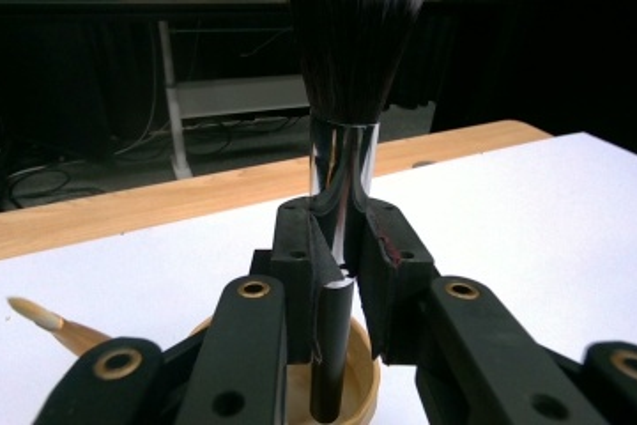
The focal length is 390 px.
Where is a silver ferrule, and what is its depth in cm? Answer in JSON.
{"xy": [342, 144], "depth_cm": 8.4}
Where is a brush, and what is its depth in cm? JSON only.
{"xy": [353, 32], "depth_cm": 6.8}
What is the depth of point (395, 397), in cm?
21.3
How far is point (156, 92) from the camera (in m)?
1.63
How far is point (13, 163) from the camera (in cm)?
155.7
